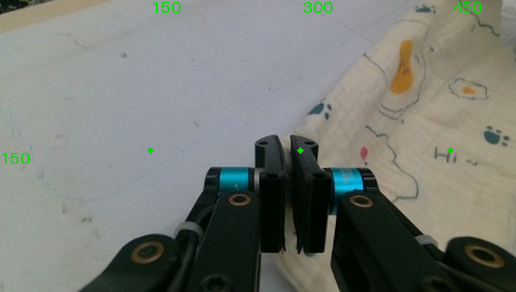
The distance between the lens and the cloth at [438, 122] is 19.6 centimeters.
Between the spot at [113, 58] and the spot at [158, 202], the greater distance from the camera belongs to the spot at [113, 58].
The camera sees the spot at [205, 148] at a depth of 17.3 centimeters.
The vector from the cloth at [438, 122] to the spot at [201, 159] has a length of 17.6 centimeters.
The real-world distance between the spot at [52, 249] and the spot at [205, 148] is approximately 9.5 centimeters.
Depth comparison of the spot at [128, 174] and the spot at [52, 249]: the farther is the spot at [128, 174].
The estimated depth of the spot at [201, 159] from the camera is 16.8 centimeters.
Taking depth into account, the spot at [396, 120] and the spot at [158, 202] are 17.1 centimeters apart.
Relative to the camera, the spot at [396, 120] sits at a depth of 19.3 centimeters.
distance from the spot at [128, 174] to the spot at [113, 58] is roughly 11.8 centimeters
